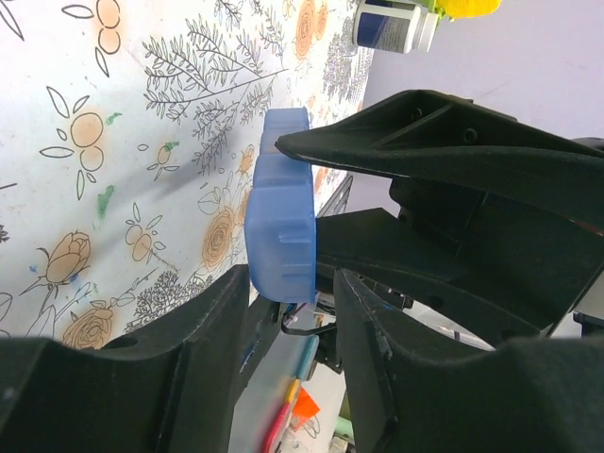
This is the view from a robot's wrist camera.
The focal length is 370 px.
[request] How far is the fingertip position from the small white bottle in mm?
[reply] I estimate 369mm.
